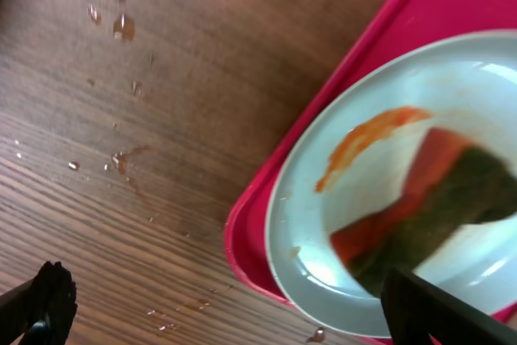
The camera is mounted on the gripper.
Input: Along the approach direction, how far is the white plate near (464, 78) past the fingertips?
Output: 8.7 cm
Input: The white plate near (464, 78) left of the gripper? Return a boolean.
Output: False
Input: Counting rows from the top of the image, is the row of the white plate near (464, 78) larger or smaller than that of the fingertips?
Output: Smaller
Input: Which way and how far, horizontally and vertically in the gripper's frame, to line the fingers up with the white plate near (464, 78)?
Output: Right by 11.7 cm and up by 4.8 cm
